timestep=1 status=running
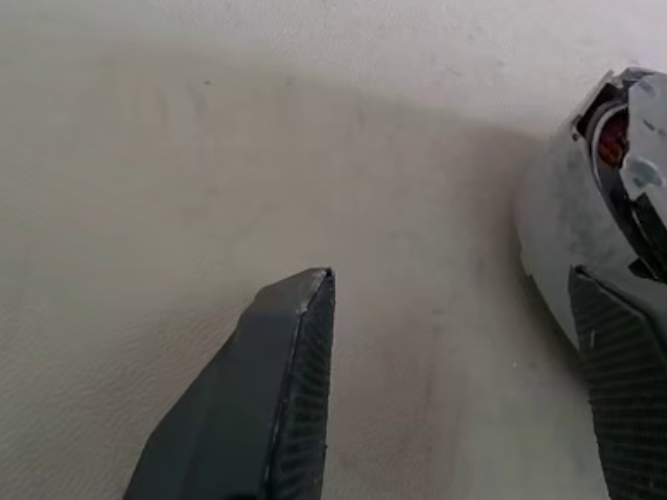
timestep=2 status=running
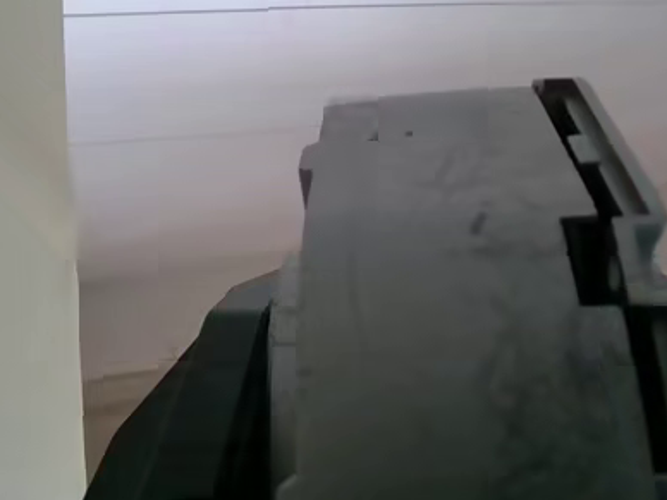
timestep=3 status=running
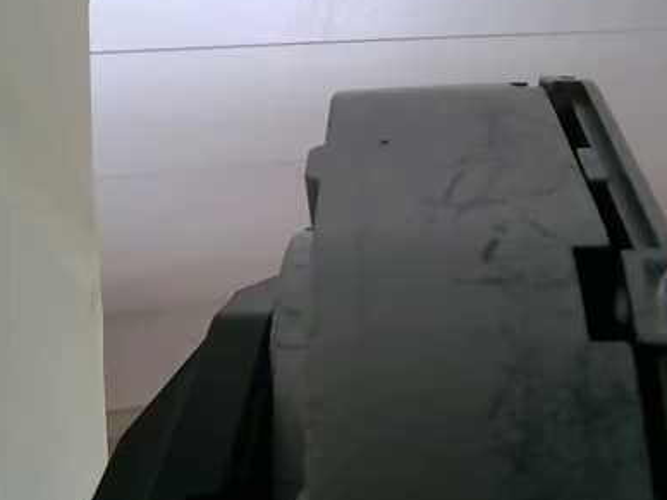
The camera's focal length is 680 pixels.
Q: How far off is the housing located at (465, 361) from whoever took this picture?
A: approximately 67 mm
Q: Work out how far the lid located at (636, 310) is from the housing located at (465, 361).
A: approximately 20 mm
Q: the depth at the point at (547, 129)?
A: approximately 88 mm
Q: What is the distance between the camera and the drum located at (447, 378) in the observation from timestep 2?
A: approximately 66 mm
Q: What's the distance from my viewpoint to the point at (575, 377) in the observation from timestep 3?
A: approximately 65 mm
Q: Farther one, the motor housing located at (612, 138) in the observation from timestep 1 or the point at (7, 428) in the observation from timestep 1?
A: the motor housing located at (612, 138) in the observation from timestep 1
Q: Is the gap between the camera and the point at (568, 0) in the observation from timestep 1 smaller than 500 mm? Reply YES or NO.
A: YES
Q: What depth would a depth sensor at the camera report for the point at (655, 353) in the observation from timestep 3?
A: approximately 68 mm
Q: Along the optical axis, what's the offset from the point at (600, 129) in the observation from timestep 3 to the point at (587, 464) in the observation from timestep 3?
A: approximately -25 mm
